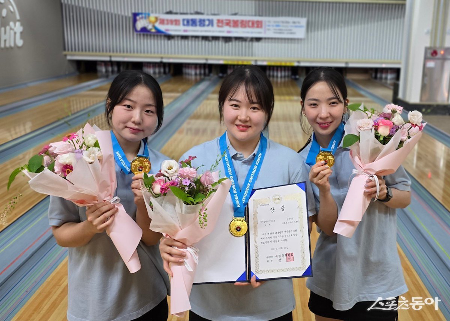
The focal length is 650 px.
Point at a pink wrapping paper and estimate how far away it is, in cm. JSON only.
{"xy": [94, 192], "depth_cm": 196.3}
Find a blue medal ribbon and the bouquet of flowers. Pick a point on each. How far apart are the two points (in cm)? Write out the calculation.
Blue medal ribbon: pixel (249, 178), depth ≈ 212.3 cm
Bouquet of flowers: pixel (184, 215), depth ≈ 192.2 cm
Gap across the image ≈ 22.9 cm
Depth gap = 212.3 - 192.2 = 20.1 cm
Straight-line distance = √(gap across the image² + depth gap²) = √(22.9² + 20.1²) = 30.5 cm
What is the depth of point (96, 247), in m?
2.123
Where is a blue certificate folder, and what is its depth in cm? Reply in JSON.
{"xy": [260, 240], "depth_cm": 206.5}
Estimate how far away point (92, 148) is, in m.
1.951
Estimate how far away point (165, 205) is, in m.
1.929
